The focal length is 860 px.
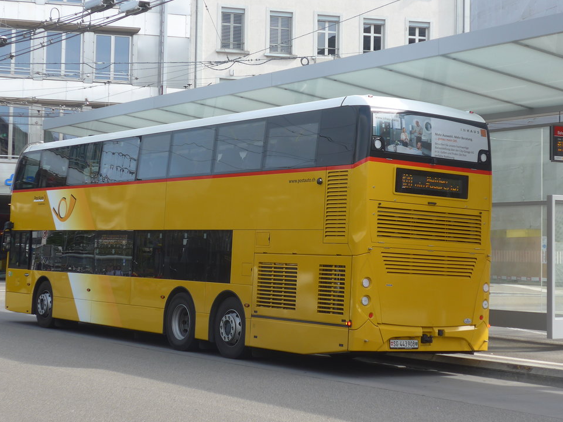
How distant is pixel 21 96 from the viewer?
3841cm

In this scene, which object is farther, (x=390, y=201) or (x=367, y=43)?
(x=367, y=43)

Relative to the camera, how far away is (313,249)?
40.0 ft

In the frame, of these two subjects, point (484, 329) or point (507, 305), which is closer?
point (484, 329)

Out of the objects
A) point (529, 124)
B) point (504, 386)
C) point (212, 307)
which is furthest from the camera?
point (529, 124)

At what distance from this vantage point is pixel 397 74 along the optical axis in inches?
567

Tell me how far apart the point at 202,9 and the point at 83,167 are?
76.5 feet

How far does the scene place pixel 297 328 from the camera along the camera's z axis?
40.4 feet

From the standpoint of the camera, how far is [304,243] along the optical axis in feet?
40.7

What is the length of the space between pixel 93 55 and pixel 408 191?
3023 cm

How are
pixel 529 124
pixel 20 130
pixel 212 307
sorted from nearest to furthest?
pixel 212 307, pixel 529 124, pixel 20 130

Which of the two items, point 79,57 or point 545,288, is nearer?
point 545,288

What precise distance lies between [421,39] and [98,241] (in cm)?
2751

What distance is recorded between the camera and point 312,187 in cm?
1221

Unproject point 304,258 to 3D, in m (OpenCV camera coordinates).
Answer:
(0.32, 0.68, 12.37)

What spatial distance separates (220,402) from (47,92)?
31892 mm

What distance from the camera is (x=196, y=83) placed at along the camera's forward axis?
128 ft

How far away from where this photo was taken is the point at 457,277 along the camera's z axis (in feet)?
40.5

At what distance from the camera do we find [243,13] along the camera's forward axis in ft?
131

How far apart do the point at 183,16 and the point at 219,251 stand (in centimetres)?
2709

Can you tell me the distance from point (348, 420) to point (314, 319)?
12.5 ft

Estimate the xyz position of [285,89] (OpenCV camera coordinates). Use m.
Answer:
(0.07, -2.29, 16.32)

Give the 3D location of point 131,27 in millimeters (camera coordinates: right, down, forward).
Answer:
(-6785, -8338, 38960)
